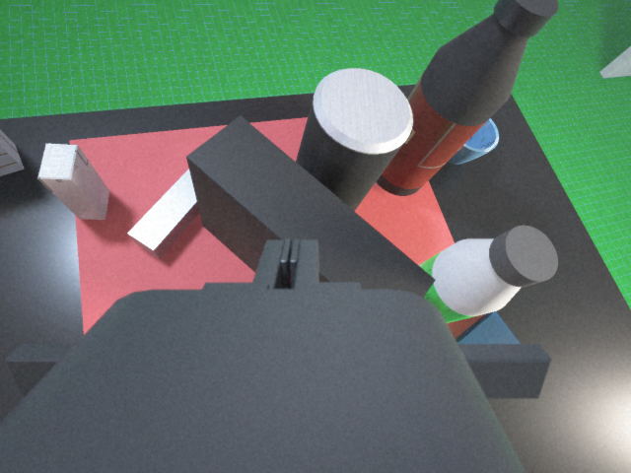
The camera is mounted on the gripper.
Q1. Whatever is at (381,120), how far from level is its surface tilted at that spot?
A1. 0°

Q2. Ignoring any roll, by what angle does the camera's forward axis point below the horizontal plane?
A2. 66°

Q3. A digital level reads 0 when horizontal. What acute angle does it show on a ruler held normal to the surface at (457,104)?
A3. 2°

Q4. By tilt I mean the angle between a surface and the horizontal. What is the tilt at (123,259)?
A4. 0°

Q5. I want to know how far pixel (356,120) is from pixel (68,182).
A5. 7.4 inches

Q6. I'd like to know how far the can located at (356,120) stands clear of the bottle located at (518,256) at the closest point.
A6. 2.7 inches

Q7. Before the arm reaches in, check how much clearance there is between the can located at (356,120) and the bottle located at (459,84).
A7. 0.9 inches

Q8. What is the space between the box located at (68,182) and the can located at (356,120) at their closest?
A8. 5.8 inches

